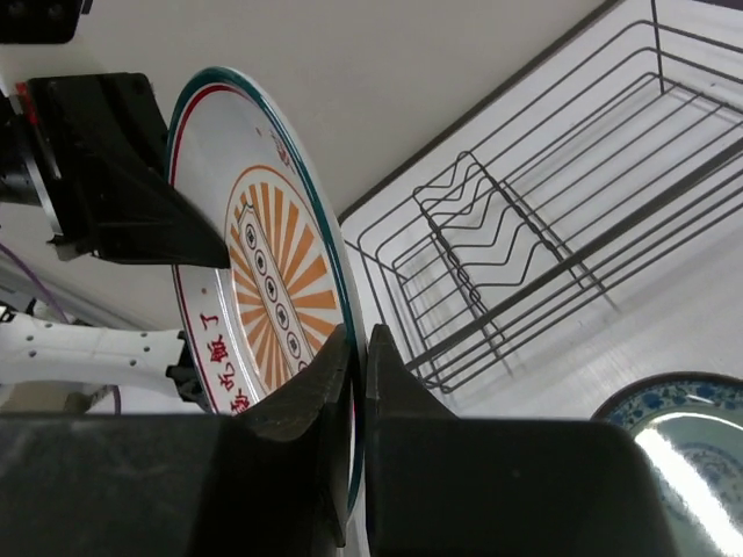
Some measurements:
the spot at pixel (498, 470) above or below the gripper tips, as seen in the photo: below
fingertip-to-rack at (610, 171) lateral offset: 245 millimetres right
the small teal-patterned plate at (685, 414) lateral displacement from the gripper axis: 222 millimetres right
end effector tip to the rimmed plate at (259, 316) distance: 101 millimetres
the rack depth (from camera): 479 millimetres
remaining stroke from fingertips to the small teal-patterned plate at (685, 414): 51 millimetres
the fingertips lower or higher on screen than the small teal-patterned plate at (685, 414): higher
